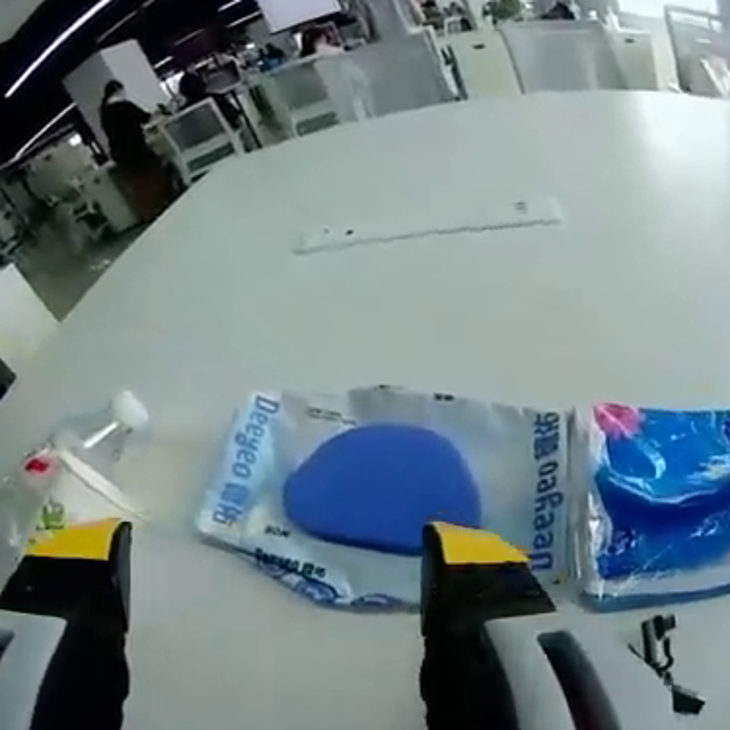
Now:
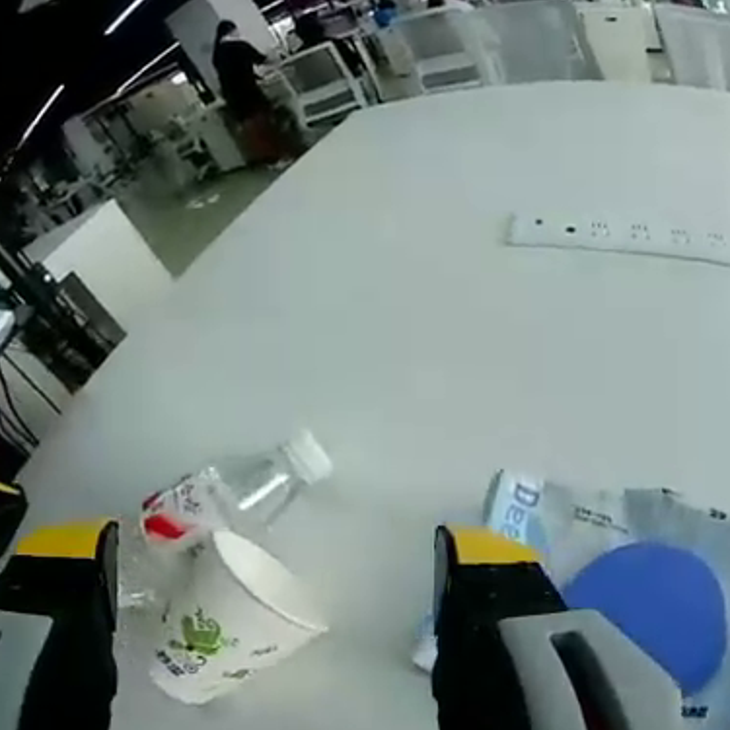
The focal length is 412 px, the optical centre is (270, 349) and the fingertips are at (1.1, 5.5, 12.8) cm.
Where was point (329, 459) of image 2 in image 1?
[146, 409]
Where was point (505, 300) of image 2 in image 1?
[286, 292]
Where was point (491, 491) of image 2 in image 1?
[239, 403]
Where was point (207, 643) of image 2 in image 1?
[56, 521]
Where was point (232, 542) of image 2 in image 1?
[78, 462]
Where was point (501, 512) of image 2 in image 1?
[245, 416]
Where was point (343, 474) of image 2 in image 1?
[162, 421]
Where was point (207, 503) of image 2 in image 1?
[63, 442]
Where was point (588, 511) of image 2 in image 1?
[319, 409]
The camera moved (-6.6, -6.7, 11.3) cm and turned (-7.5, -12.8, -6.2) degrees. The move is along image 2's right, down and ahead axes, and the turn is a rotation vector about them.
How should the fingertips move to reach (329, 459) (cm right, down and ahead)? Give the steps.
Same point in image 1: (146, 409)
Lens distortion: small
Without the rotation = (146, 409) rotated by (7.5, 12.8, 6.2) degrees = (240, 345)
Disparity in y = 345 - 459 = -114 px
Pixels from centre = 345 - 349 = -4 px
Depth = (focal length * move down - pixels from centre * move ahead) / disparity = (412 * (-6.7) - (-4) * 11.3) / (-114) = (-2760.4 - (-45.2)) / (-114) = -2715.2 / (-114) = 23.8 cm
Right of the camera ≈ 3.5 cm
Down from the camera ≈ 6.6 cm
Offset = (right, down, depth) - fingertips = (3.5, 6.6, 23.8) - (1.1, 5.5, 12.8) = (2.4, 1.1, 11.0) cm
Would the fingertips close on that exact spot? no
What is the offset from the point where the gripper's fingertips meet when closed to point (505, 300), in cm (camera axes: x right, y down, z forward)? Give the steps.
Same point in image 1: (286, 292)
Lens distortion: too large to triangulate
Estimated depth ≈ 28.1 cm
Right of the camera ≈ 18.2 cm
Down from the camera ≈ -3.8 cm
Offset = (right, down, depth) - fingertips = (18.2, -3.8, 28.1) - (1.1, 5.5, 12.8) = (17.1, -9.3, 15.3) cm
Would the fingertips close on that exact spot? no
